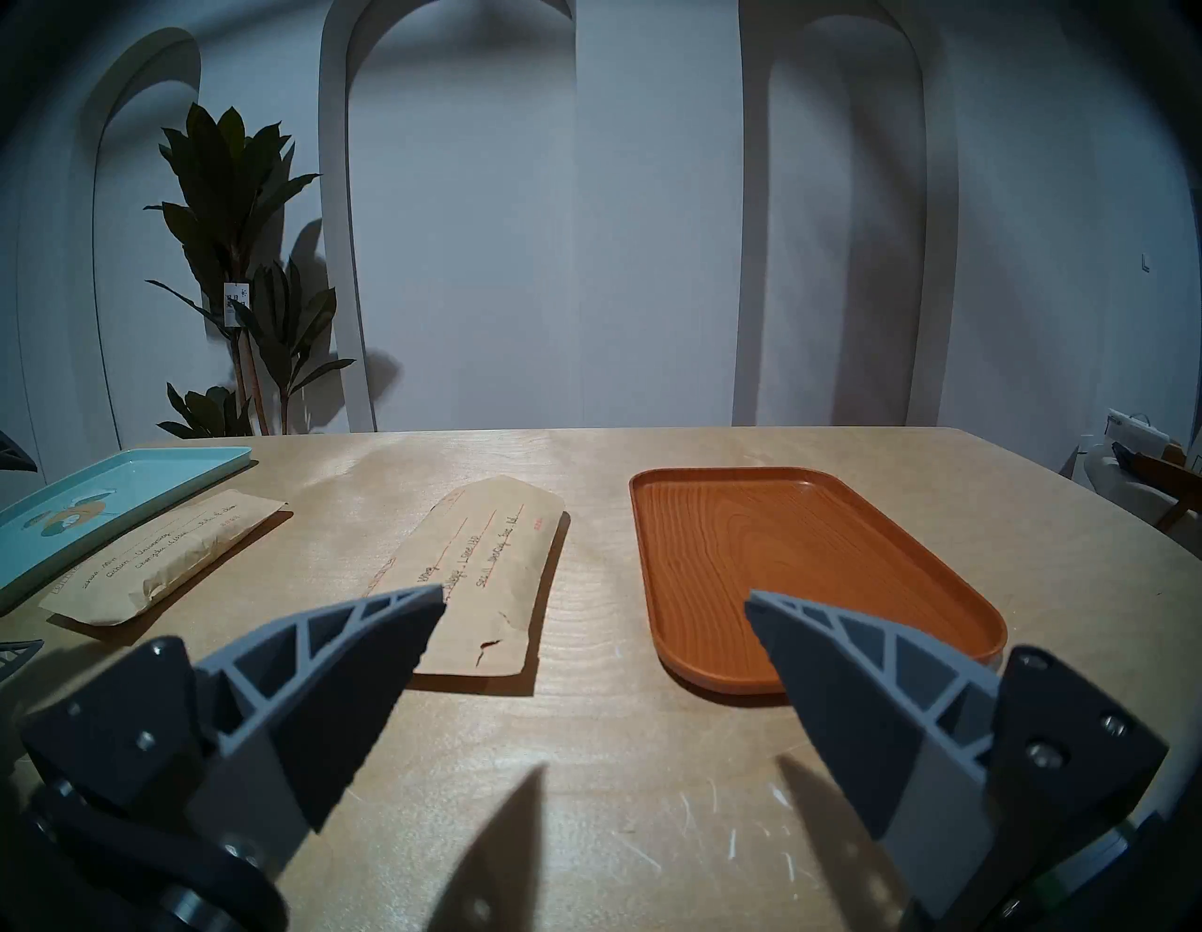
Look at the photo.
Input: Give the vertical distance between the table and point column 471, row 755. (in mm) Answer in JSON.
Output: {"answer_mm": 0}
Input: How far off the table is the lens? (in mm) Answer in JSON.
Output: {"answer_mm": 147}
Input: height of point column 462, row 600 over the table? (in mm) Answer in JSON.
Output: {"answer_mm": 20}
